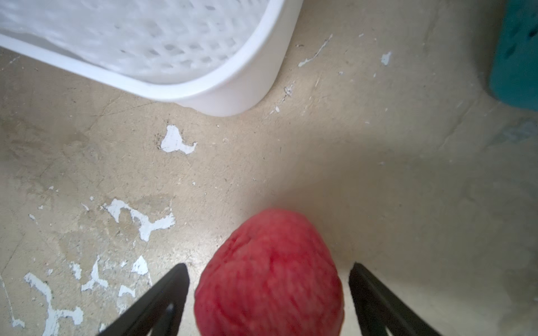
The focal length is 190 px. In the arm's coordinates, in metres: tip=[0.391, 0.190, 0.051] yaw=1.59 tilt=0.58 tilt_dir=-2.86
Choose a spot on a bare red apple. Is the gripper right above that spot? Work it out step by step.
Bare red apple: at (270, 285)
Going straight down, the gripper lands at: (269, 275)
Gap right in the picture ≈ 0.005 m
Gap up in the picture ≈ 0.008 m (as if seen from straight overhead; perspective puts the point's pixel below the landing spot)
Picture right, in the arm's axes = (cos(yaw), sin(yaw)) = (cos(1.59), sin(1.59)) = (-0.019, 1.000)
Picture up, in the arm's axes = (-sin(yaw), cos(yaw)) = (-1.000, -0.019)
Move = gap right × picture right + gap up × picture up = 0.005 × (-0.019, 1.000) + 0.008 × (-1.000, -0.019) = (-0.008, 0.005) m
New position = tip + move = (0.391, 0.190) + (-0.008, 0.005) = (0.383, 0.195) m
Distance to move = √((-0.008)² + 0.005²) = 0.009 m
Lined up (within 0.02 m)? 0.009 < 0.02, so yes
